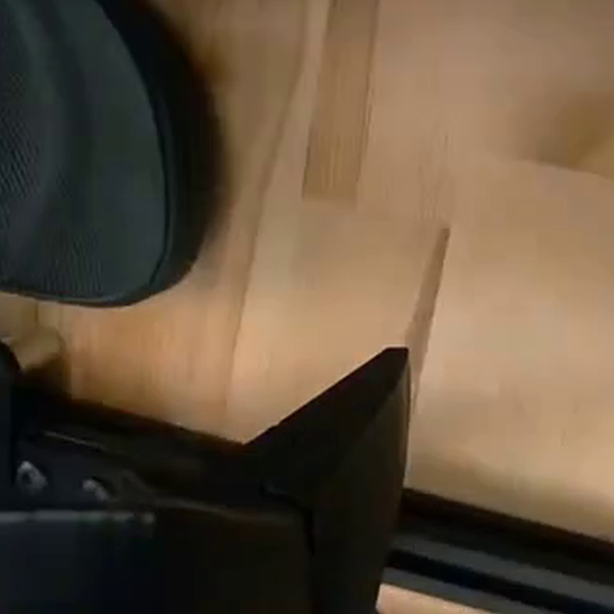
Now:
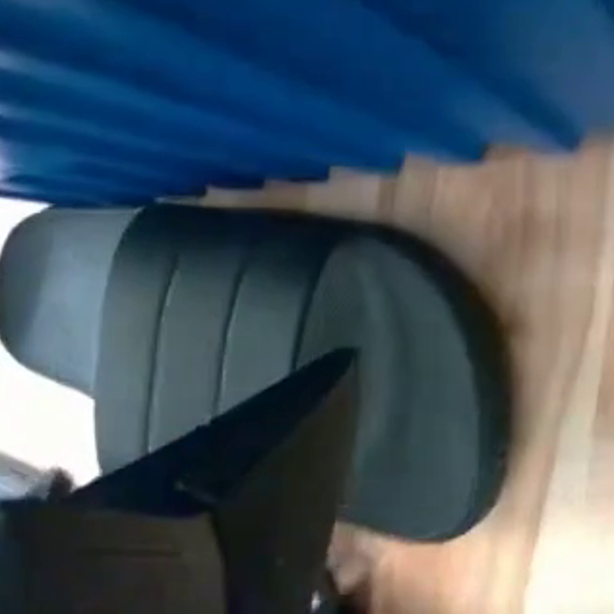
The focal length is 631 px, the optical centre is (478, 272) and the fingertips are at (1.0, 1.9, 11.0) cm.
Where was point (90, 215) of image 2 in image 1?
out of view
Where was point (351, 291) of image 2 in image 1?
out of view
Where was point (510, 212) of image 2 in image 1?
out of view
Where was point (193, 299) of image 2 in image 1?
out of view
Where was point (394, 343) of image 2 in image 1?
[56, 77]
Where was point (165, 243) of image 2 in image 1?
out of view
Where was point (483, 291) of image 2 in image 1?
[172, 24]
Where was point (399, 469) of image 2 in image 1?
[77, 230]
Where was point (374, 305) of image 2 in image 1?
[25, 28]
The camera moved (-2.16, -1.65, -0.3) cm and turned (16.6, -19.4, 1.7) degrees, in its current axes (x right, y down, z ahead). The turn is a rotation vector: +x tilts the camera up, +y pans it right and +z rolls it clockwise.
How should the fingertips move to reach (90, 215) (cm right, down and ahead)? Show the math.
Match in image 1: out of view, so can't triangulate
Depth by eye ≈ 25.1 cm
Right of the camera ≈ -15.6 cm
Down from the camera ≈ -2.3 cm
Offset = (right, down, depth) - fingertips = (-15.6, -2.3, 25.1) - (1.0, 1.9, 11.0) = (-16.6, -4.2, 14.1) cm
If I closed now, would that point be between the fingertips? no
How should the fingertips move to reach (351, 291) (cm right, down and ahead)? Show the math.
Match in image 1: out of view, so can't triangulate
Depth by eye ≈ 19.1 cm
Right of the camera = (x - centre x) · depth / focal length = (351 - 478) · 19.1 / 631 = -3.8 cm
Down from the camera = (y - centre y) · depth / focal length = (291 - 272) · 19.1 / 631 = 0.6 cm
Offset = (right, down, depth) - fingertips = (-3.8, 0.6, 19.1) - (1.0, 1.9, 11.0) = (-4.8, -1.3, 8.1) cm
If I closed now, would that point be between the fingertips? no
